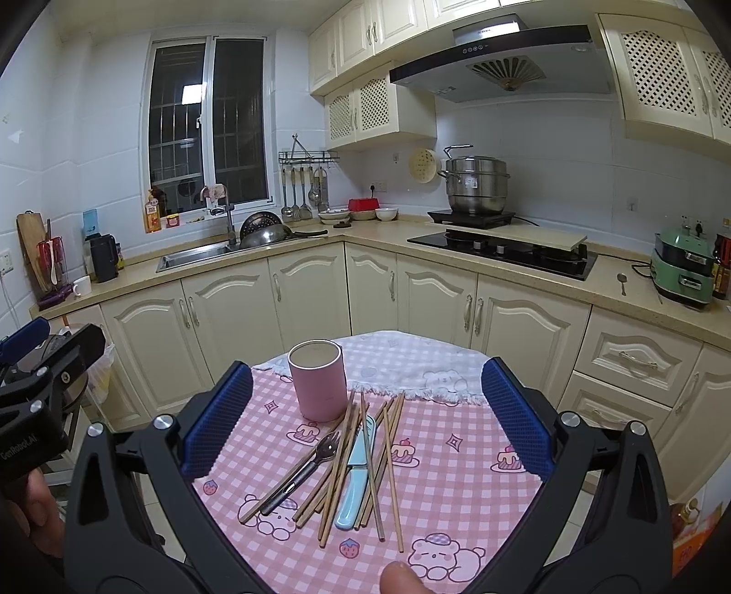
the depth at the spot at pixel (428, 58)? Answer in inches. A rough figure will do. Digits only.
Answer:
33
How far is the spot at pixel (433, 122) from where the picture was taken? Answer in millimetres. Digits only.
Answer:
1447
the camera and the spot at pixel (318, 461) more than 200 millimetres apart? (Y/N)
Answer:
Y
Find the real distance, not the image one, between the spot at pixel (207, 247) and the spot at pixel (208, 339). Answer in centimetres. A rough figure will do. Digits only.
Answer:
57
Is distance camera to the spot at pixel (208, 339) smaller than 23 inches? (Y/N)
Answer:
N
